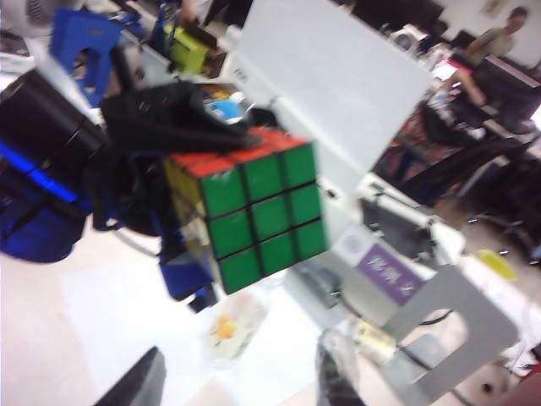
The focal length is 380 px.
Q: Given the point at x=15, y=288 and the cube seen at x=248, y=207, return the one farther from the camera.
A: point at x=15, y=288
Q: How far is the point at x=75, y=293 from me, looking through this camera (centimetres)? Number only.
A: 57
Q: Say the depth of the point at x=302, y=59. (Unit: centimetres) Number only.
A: 92
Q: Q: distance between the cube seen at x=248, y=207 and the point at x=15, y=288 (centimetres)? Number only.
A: 53
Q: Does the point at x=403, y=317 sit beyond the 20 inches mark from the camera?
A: Yes.
